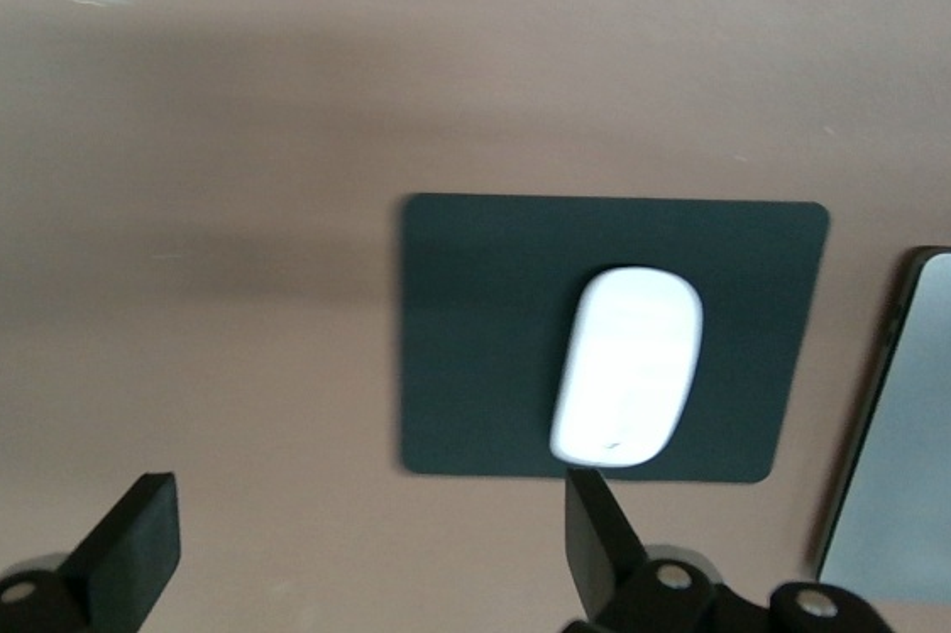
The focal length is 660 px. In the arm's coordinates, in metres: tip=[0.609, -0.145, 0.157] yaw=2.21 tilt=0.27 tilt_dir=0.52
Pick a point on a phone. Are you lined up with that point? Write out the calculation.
Phone: pixel (890, 532)
Going straight down, the gripper lands at: (405, 245)
Gap right in the image ≈ 0.267 m
Gap up in the image ≈ -0.172 m
Image right, in the arm's axes = (cos(yaw), sin(yaw)) = (cos(2.21), sin(2.21)) = (-0.597, 0.803)
Image up, in the arm's axes = (-sin(yaw), cos(yaw)) = (-0.803, -0.597)
Move = gap right × image right + gap up × image up = 0.267 × (-0.597, 0.803) + (-0.172) × (-0.803, -0.597) = (-0.021, 0.317) m
Goal = tip + move = (0.609, -0.145) + (-0.021, 0.317) = (0.588, 0.172) m
Length of the move = √((-0.021)² + 0.317²) = 0.318 m
Lined up (within 0.02 m)? 0.318 ≥ 0.02, so no
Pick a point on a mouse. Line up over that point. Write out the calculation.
Mouse: pixel (635, 341)
Going straight down, the gripper lands at: (405, 245)
Gap right in the image ≈ 0.114 m
Gap up in the image ≈ -0.050 m
Image right, in the arm's axes = (cos(yaw), sin(yaw)) = (cos(2.21), sin(2.21)) = (-0.597, 0.803)
Image up, in the arm's axes = (-sin(yaw), cos(yaw)) = (-0.803, -0.597)
Move = gap right × image right + gap up × image up = 0.114 × (-0.597, 0.803) + (-0.050) × (-0.803, -0.597) = (-0.028, 0.121) m
Goal = tip + move = (0.609, -0.145) + (-0.028, 0.121) = (0.581, -0.024) m
Length of the move = √((-0.028)² + 0.121²) = 0.124 m
Already lined up (within 0.02 m)? 0.124 ≥ 0.02, so no
